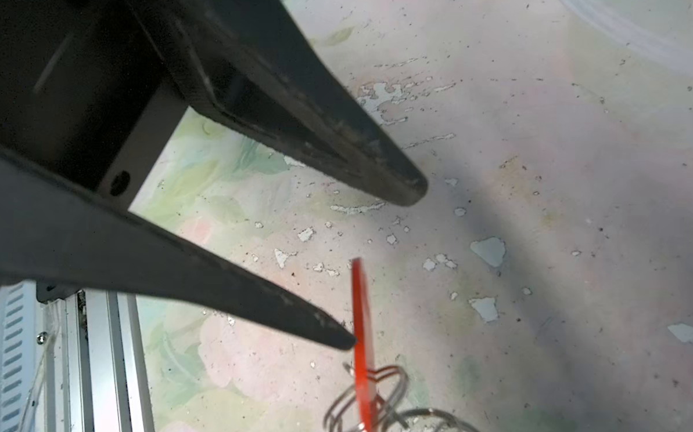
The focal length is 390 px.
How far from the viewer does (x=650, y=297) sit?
22.1 centimetres

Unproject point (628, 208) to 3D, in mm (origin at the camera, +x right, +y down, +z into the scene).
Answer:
(167, -3, 246)

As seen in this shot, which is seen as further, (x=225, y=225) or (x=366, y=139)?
(x=225, y=225)

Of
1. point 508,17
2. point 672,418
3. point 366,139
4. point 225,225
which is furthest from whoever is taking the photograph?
point 508,17

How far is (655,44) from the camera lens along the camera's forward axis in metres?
0.294

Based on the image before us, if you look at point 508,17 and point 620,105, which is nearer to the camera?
point 620,105

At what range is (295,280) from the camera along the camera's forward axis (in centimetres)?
27.6

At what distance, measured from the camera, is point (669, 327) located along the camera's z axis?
21.3 cm

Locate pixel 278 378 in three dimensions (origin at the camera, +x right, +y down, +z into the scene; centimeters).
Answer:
(-4.5, 10.0, 24.7)

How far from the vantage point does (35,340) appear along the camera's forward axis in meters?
0.307

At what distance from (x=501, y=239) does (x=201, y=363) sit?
0.712ft

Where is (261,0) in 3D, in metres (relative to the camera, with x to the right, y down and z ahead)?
(-0.016, -0.037, 0.073)

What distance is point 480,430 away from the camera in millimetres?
209

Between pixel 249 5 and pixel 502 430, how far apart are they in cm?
22.0

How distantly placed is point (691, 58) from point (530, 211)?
14.8 cm

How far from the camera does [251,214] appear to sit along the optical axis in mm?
312

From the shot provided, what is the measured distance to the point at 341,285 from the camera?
266mm

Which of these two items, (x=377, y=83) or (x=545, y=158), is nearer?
(x=545, y=158)

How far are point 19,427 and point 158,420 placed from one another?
0.387ft

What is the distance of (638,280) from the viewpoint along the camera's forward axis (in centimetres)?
22.7

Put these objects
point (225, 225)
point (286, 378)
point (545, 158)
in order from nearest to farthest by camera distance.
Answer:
point (286, 378), point (545, 158), point (225, 225)

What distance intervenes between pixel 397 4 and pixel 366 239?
0.225 m

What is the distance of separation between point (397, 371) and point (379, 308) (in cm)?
3.8
